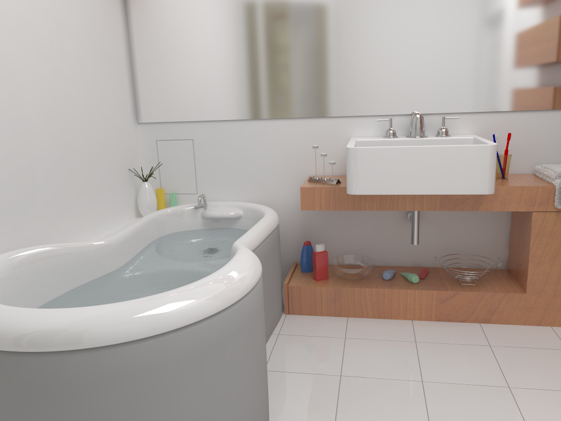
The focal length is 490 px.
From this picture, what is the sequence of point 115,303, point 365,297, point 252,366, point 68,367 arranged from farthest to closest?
point 365,297
point 252,366
point 115,303
point 68,367

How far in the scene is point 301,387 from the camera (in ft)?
6.52

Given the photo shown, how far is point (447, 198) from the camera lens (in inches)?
92.8

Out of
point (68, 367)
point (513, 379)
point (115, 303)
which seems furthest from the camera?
point (513, 379)

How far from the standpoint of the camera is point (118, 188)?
2.72 m

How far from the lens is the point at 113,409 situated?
4.02 feet

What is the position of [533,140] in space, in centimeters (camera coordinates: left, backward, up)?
(-133, -256, 37)

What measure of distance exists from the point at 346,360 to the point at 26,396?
1.36 metres

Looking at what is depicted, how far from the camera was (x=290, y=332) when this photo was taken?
246 centimetres

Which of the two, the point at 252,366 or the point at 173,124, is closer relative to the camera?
the point at 252,366

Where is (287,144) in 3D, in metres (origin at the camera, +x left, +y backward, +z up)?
(-0.04, -2.81, 0.38)

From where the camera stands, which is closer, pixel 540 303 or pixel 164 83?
pixel 540 303

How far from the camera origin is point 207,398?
1360 mm

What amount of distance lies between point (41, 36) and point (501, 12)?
218 centimetres

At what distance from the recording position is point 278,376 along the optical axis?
6.79ft

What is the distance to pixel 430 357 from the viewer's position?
2.17 m

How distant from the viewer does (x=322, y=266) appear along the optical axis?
8.73 feet

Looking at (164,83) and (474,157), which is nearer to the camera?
(474,157)

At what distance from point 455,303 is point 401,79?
3.96ft

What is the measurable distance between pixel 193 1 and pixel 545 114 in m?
1.98

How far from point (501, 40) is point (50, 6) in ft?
7.09

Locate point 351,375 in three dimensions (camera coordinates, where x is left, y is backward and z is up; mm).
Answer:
(-300, -2055, -699)

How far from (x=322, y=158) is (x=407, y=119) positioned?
1.68ft
